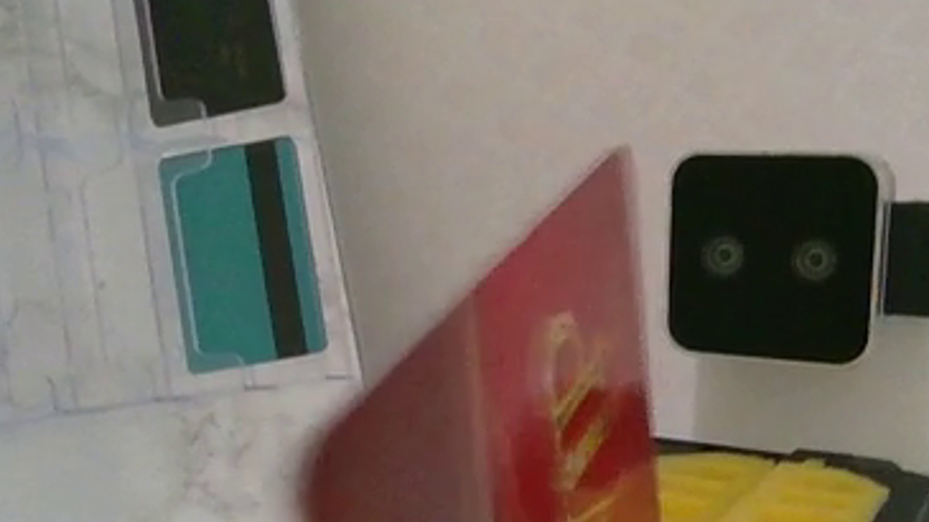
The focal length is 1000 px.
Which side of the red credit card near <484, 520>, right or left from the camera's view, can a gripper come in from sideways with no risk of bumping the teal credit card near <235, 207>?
right

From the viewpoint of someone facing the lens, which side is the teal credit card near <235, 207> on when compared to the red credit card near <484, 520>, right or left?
right

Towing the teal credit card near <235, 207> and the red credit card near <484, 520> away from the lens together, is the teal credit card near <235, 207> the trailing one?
no

